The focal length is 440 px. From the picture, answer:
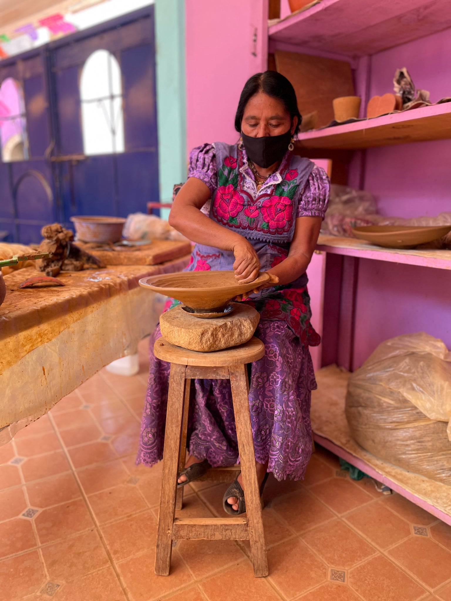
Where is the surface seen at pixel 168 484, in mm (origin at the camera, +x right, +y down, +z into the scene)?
(-192, 622, 1487)

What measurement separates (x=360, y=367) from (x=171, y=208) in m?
1.21

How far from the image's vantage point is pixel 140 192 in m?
5.09

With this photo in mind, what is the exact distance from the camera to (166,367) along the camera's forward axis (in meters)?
1.75

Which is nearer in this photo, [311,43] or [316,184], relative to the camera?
[316,184]

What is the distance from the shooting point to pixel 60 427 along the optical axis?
8.33 ft

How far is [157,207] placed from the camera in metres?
3.60

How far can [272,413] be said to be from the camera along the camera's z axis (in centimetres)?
167

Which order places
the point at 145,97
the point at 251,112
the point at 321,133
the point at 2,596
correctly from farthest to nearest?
the point at 145,97 > the point at 321,133 > the point at 251,112 > the point at 2,596

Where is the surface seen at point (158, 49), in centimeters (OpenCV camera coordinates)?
(-66, -250, 438)

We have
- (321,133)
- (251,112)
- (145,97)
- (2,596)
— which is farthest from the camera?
(145,97)

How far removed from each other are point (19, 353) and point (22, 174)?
626 cm

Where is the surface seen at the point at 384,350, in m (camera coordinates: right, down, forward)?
(0.78, 0.25, 2.16)

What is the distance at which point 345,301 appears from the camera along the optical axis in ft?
9.23

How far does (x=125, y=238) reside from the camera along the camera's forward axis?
118 inches

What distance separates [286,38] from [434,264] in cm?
142

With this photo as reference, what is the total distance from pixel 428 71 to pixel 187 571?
250 centimetres

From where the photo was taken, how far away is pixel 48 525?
70.2 inches

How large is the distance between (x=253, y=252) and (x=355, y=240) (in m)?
0.93

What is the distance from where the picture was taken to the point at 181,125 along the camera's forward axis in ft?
14.3

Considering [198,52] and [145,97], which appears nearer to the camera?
[198,52]

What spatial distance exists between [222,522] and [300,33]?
2218 mm

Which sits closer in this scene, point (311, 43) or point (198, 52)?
point (311, 43)
